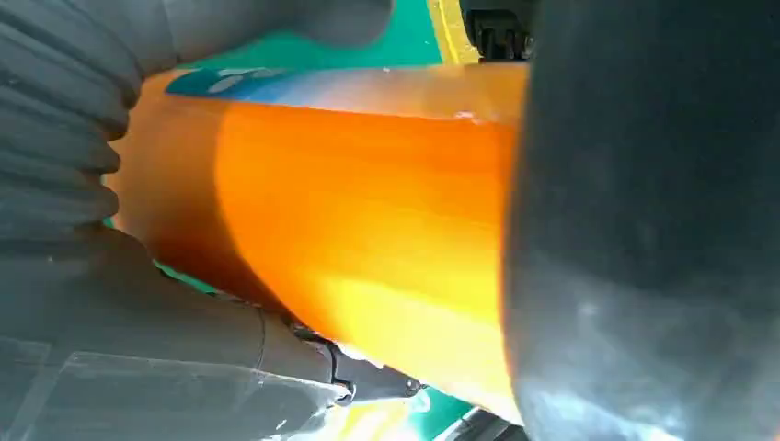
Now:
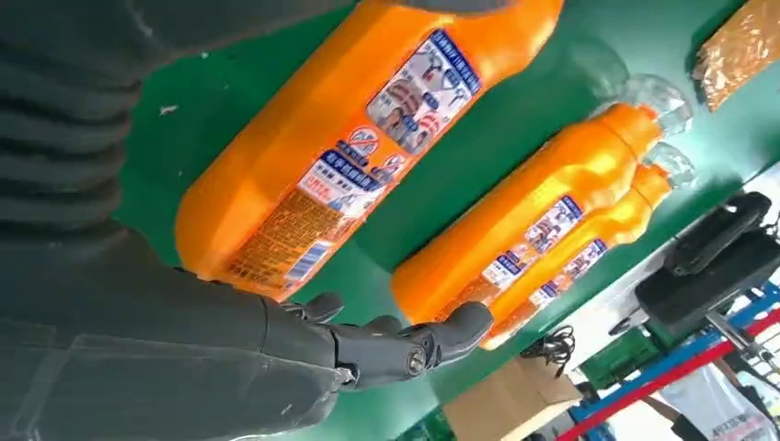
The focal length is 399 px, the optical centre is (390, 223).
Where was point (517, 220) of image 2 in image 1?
out of view
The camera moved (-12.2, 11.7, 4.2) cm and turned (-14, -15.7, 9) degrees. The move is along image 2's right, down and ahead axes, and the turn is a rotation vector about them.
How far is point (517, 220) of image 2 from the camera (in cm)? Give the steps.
In image 1: out of view, so can't triangulate
Estimated depth ≈ 33.1 cm
